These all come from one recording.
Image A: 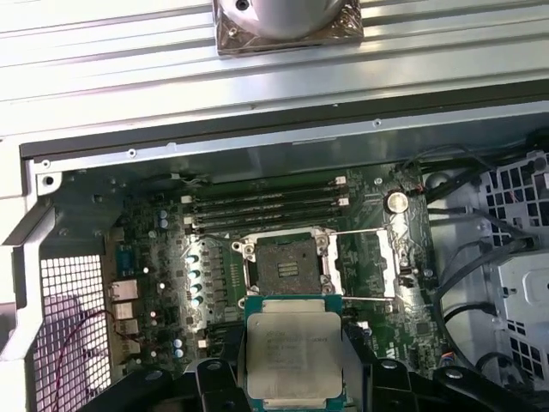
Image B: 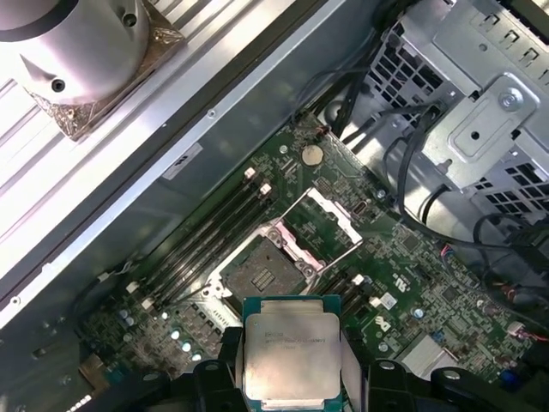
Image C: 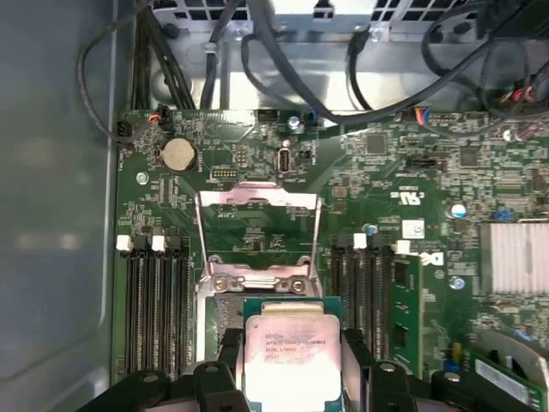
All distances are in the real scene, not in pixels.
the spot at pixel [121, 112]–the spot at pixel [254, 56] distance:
9.6 centimeters
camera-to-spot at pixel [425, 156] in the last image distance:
21.1 centimeters
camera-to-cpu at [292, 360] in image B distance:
15.2 centimeters
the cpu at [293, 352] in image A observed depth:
15.3 centimeters
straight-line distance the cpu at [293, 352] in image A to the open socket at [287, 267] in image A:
17.5 centimeters
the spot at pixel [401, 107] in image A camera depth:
18.9 centimeters
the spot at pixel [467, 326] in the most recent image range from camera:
20.5 centimeters
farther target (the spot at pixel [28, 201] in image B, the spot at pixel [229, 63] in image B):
The spot at pixel [28, 201] in image B
